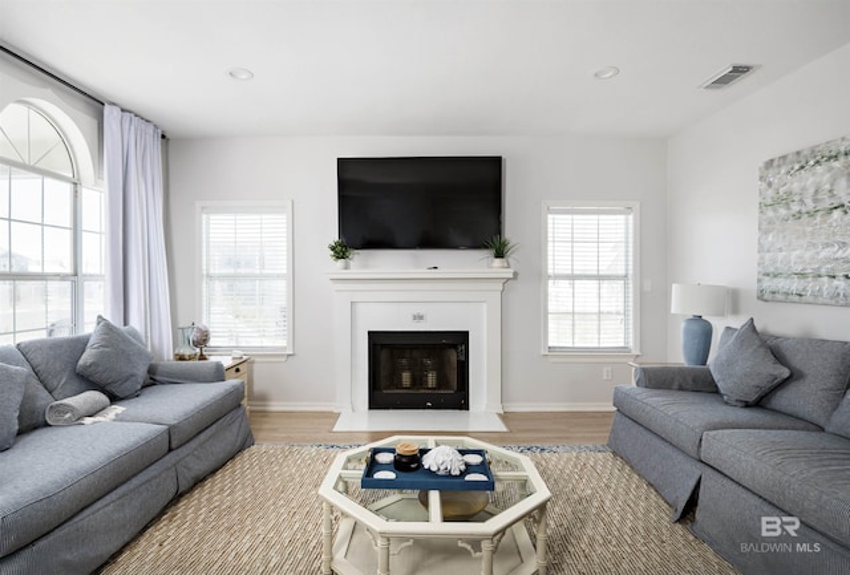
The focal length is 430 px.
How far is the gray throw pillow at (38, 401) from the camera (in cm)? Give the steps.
Opposite edges: (31, 369), (18, 432)
Physical size ≈ 34.6 cm
Size in pixels = √((31 − 18)² + (432 − 369)²) = 64 px
Distance = focal length × physical size ÷ size in pixels = 430 × 34.6 ÷ 64 = 232.5 cm
